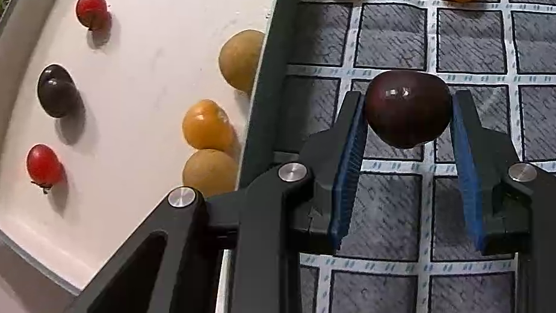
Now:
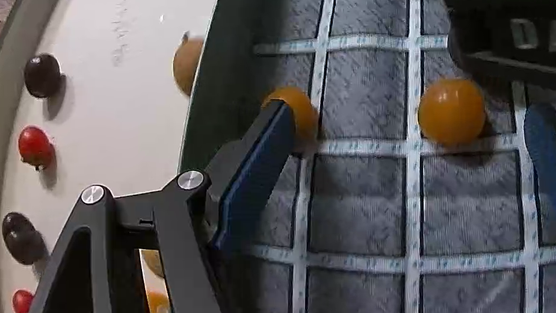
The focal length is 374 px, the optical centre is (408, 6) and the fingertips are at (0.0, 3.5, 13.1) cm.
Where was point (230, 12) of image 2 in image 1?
out of view
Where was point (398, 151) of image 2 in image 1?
[422, 5]
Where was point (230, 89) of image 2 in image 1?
out of view
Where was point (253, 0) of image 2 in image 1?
out of view
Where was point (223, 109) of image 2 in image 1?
out of view
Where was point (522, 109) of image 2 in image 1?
out of view
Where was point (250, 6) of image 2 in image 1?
out of view
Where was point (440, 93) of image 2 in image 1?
out of view
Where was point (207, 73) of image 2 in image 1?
out of view
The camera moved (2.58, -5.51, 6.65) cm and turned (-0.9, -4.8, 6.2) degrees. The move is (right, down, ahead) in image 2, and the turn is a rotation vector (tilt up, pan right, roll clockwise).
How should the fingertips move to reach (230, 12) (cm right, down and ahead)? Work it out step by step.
Match in image 1: out of view, so can't triangulate
Depth ≈ 13.5 cm
Right of the camera ≈ -7.0 cm
Down from the camera ≈ 0.2 cm
Offset = (right, down, depth) − fingertips = (-7.0, 0.2, 13.5) − (0.0, 3.5, 13.1) = (-7.0, -3.3, 0.4) cm
Between the fingers? no
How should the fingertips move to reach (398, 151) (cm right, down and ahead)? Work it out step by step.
Match in image 1: (422, 5)
Lens distortion: small
With the camera's turn undone = (422, 5) rotated by (0.9, 4.8, -6.2) degrees = (453, -4)
Parallax in y = -4 − 151 = -155 px
Pixels from centre = -4 − 6 = -10 px
Depth = (focal length × move down − pixels from centre × move ahead) / parallax = (374 × (-5.51) − (-10) × 6.65) / (-155) = (-2060.74 − (-66.5)) / (-155) = -1994.24 / (-155) = 12.9 cm
Right of the camera ≈ -0.4 cm
Down from the camera ≈ 5.3 cm
Offset = (right, down, depth) − fingertips = (-0.4, 5.3, 12.9) − (0.0, 3.5, 13.1) = (-0.4, 1.8, -0.2) cm
Between the fingers? maybe
